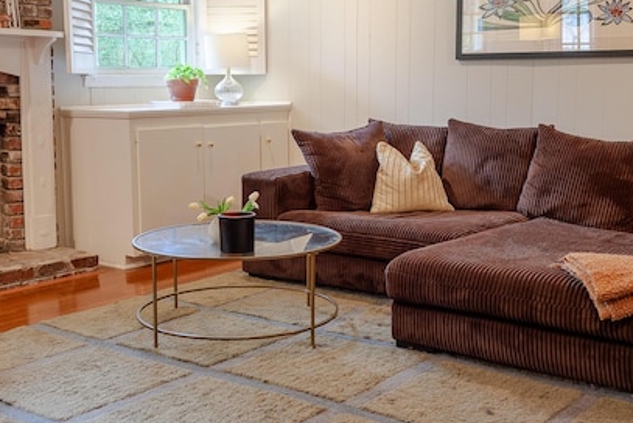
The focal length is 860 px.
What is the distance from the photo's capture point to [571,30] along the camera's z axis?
14.9 ft

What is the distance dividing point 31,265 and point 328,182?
5.27 ft

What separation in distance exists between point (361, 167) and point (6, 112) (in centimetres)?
195

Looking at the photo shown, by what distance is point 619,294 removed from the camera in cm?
265

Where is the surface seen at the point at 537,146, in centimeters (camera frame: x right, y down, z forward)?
(109, -32, 424)

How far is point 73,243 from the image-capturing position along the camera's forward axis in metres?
5.12

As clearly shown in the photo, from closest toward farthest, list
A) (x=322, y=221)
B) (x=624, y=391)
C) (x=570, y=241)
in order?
(x=624, y=391)
(x=570, y=241)
(x=322, y=221)

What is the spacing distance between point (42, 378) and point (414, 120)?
9.65 ft

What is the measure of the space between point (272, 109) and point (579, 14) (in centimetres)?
204

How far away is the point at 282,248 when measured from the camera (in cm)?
329

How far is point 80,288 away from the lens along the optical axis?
4.36 metres

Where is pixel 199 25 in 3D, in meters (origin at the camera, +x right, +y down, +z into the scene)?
(-0.79, -1.26, 5.79)

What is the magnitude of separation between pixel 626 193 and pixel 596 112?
77 centimetres

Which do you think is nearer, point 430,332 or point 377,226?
point 430,332

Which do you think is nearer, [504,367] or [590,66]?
[504,367]

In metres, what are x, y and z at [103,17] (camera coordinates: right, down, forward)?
(-1.33, -1.20, 5.28)

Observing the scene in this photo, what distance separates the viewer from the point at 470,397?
2.78 m

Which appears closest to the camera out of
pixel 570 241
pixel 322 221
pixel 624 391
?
pixel 624 391

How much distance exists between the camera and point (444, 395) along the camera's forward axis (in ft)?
9.16

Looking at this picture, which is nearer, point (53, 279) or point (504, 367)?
point (504, 367)

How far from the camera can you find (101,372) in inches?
119

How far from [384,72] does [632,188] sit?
6.13 feet

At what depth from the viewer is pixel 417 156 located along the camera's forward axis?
4483 millimetres
